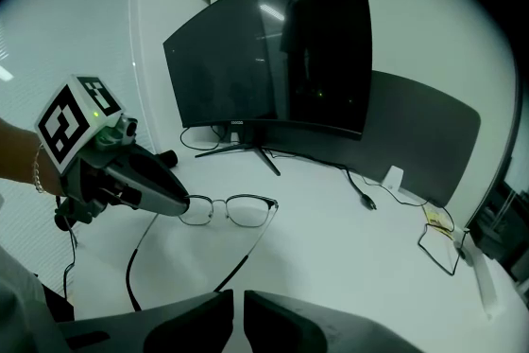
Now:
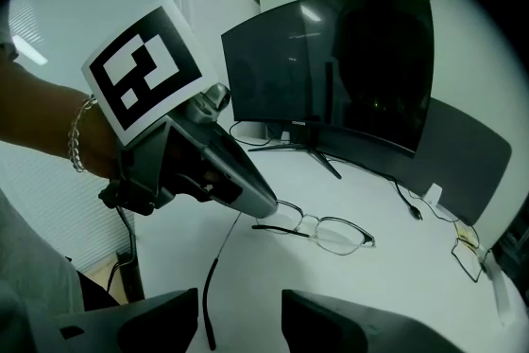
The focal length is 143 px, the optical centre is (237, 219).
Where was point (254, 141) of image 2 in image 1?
[205, 145]
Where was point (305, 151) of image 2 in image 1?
[252, 151]
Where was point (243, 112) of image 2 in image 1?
[188, 118]
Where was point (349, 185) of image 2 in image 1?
[291, 179]
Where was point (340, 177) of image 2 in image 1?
[279, 173]
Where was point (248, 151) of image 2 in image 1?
[194, 158]
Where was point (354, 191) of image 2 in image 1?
[293, 186]
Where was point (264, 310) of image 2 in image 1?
hidden
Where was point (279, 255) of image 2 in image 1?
[182, 268]
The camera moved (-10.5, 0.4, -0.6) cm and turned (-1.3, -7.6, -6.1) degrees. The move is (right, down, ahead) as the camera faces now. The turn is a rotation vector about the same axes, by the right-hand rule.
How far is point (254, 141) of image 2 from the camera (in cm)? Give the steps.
In image 1: (205, 145)
Lens distortion: too large to triangulate
Depth ~ 63.0 cm
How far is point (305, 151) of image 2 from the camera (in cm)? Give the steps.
In image 1: (252, 151)
Lens distortion: too large to triangulate
Depth ~ 47.3 cm
